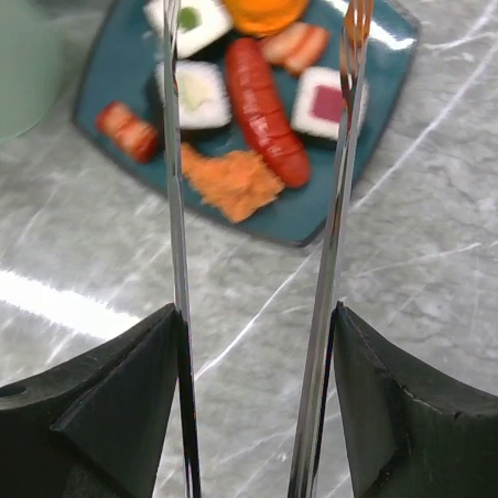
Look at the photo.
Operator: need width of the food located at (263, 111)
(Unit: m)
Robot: 0.029
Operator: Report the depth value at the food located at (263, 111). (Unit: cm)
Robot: 25.9
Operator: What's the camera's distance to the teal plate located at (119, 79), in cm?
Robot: 26.7
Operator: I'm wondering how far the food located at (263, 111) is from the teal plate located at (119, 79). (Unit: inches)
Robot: 3.7
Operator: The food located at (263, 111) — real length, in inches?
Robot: 3.7
